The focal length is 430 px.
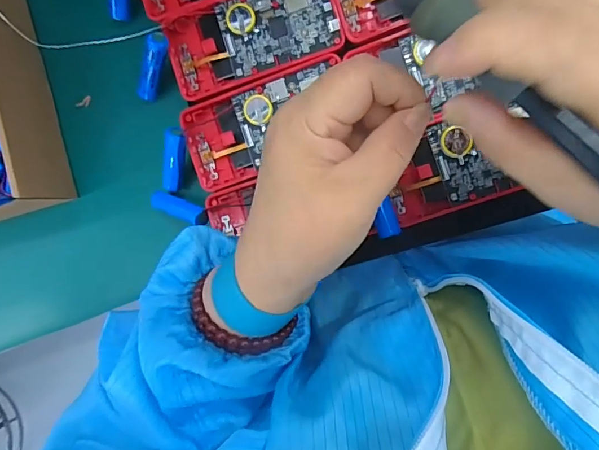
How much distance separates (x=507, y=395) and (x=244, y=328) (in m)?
0.13

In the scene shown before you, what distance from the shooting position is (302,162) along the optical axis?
0.18 meters

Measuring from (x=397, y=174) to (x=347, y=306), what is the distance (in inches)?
6.37

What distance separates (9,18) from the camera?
336 mm

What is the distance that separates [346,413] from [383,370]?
0.108ft

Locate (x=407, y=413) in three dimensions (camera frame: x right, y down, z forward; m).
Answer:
(0.054, 0.091, 0.207)

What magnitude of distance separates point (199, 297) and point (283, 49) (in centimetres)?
17.9

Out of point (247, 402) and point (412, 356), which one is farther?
point (247, 402)

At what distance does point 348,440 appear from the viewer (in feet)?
0.65

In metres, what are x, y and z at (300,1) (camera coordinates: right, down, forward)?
(0.003, -0.154, 0.296)

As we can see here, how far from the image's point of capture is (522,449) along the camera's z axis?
0.591 ft

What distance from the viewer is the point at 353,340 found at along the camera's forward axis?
25.9cm

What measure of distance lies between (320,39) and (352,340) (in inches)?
7.93

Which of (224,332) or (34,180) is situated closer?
(224,332)

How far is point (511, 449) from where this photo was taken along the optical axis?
180 millimetres

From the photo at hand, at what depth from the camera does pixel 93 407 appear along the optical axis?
0.910ft

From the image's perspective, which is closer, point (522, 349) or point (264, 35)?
point (522, 349)

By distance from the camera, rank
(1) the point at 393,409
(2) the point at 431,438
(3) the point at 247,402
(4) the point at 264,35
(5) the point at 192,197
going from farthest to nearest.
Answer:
(5) the point at 192,197
(4) the point at 264,35
(3) the point at 247,402
(1) the point at 393,409
(2) the point at 431,438

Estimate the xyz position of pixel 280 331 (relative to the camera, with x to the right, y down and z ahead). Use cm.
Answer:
(-0.8, 5.8, 24.0)

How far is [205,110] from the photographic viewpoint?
1.051ft

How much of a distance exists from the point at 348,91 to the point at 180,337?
139mm

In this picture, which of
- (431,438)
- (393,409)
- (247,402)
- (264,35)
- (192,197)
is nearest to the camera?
(431,438)

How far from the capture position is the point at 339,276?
344 millimetres
